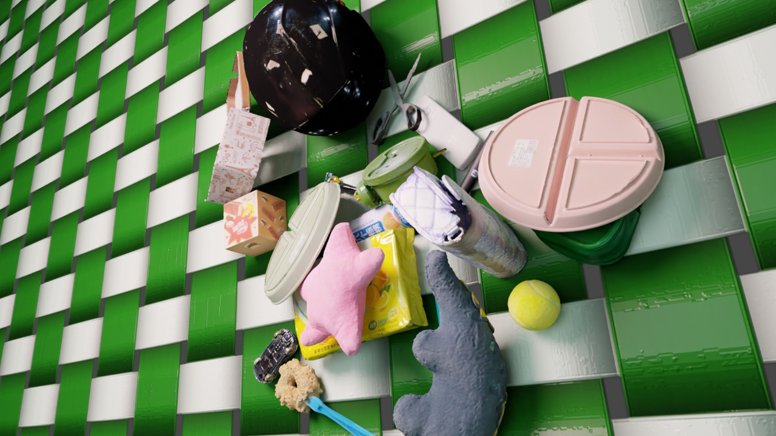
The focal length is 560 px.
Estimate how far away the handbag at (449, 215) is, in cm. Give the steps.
Edges: (403, 183), (520, 271)
Physical span: about 19.3 cm
Span in the image = sqrt((520 - 403)^2 + (271 - 183)^2) = 146 px
Depth = focal length * physical span / span in the image = 560 * 19.3 / 146 = 74.0 cm
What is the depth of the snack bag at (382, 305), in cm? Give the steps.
Edges: (294, 314), (418, 276)
Physical span: about 20.6 cm
Span in the image = sqrt((418 - 294)^2 + (314 - 276)^2) = 130 px
Depth = focal length * physical span / span in the image = 560 * 20.6 / 130 = 88.7 cm
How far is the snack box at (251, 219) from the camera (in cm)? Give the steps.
Edges: (255, 190), (255, 256)
Physical span: about 12.7 cm
Span in the image = 256 - 190 = 66 px
Depth = focal length * physical span / span in the image = 560 * 12.7 / 66 = 107.8 cm
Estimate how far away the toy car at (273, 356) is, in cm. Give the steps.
Edges: (293, 332), (257, 380)
Physical span: about 10.5 cm
Span in the image = sqrt((293 - 257)^2 + (380 - 332)^2) = 60 px
Depth = focal length * physical span / span in the image = 560 * 10.5 / 60 = 98.0 cm
